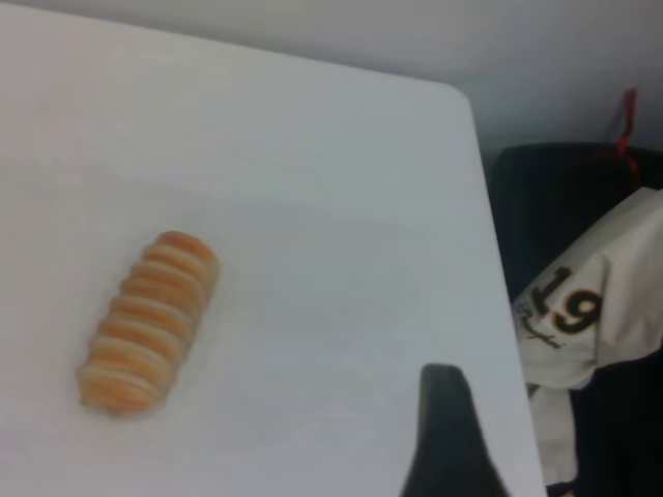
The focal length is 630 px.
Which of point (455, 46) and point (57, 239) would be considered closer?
point (57, 239)

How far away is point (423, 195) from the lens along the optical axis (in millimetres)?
623

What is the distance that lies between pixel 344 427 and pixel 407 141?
1.030 ft

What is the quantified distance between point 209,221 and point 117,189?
8.2 centimetres

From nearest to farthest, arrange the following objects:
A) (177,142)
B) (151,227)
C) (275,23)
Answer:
1. (151,227)
2. (177,142)
3. (275,23)

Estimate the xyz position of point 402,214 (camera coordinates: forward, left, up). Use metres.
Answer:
(0.604, -0.073, 0.037)

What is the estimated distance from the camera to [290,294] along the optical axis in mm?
529

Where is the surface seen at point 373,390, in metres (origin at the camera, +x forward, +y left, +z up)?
(0.501, -0.038, -0.110)

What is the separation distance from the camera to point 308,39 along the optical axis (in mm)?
682

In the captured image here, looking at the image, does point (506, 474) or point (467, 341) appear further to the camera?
point (467, 341)

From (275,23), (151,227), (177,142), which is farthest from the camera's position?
(275,23)

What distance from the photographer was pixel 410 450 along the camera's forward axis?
0.483 m

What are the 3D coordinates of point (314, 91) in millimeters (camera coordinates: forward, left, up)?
(663, 12, 170)

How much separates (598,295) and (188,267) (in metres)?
0.412

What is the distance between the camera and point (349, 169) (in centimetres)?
61.8

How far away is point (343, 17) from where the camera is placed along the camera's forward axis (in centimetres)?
65.7

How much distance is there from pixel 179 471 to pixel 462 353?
0.248 metres

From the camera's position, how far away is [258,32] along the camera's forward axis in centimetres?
67.4

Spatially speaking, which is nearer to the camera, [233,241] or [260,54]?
[233,241]

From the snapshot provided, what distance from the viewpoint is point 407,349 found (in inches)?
20.77

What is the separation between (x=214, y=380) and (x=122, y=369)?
0.249ft

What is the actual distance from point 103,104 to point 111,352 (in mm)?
267

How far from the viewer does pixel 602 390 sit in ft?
2.344
